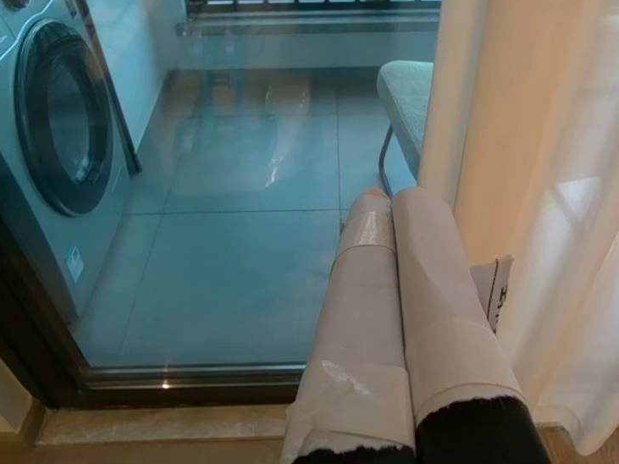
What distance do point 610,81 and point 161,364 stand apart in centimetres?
110.1

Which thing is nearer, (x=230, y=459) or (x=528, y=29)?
(x=528, y=29)

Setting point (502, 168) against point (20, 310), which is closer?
point (502, 168)

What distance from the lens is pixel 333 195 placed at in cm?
90.4

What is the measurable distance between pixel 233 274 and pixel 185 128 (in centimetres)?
33.6

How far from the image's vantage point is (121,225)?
3.227 feet

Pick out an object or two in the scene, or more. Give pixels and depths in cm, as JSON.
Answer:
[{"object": "round dark door", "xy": [27, 118], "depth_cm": 83.7}]

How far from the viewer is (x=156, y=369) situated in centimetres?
132.2

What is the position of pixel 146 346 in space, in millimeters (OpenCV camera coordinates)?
(-362, 259, 1252)

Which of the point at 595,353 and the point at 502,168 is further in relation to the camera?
the point at 595,353

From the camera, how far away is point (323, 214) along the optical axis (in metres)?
0.938

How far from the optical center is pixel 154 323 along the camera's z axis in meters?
1.186

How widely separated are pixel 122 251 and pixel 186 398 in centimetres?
46.4

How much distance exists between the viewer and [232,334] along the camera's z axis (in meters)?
1.211

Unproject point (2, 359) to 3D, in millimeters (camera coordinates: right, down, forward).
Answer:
(-639, 268, 1183)

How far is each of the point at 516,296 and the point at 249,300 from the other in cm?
52.8

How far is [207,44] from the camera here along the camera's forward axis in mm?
733

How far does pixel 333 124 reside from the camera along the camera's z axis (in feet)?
2.658
